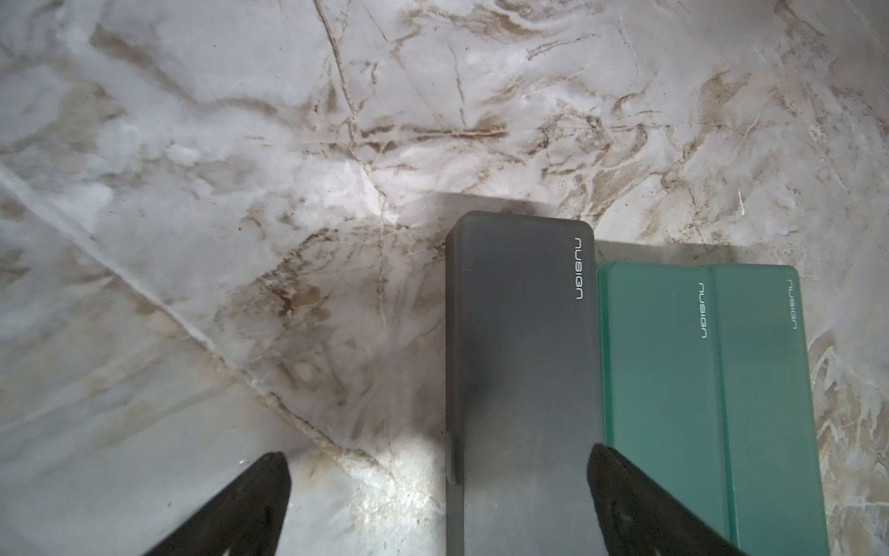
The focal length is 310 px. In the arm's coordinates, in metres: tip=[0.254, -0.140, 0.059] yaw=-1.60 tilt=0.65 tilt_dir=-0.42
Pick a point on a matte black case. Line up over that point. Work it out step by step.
Matte black case: at (523, 337)
Spot straight below the gripper: (408, 420)
Error right in the image ≈ 0.044 m
Error up in the image ≈ 0.036 m
Image right, in the arm's axes = (cos(yaw), sin(yaw)) = (cos(-1.60), sin(-1.60)) = (-0.029, -1.000)
Image up, in the arm's axes = (-sin(yaw), cos(yaw)) = (1.000, -0.029)
Move = error right × image right + error up × image up = 0.044 × (-0.029, -1.000) + 0.036 × (1.000, -0.029) = (0.035, -0.045) m
Goal = tip + move = (0.254, -0.140) + (0.035, -0.045) = (0.289, -0.185) m
Length of the move = √(0.035² + (-0.045)²) = 0.057 m
Lined up to begin with (within 0.02 m)? 0.057 ≥ 0.02, so no
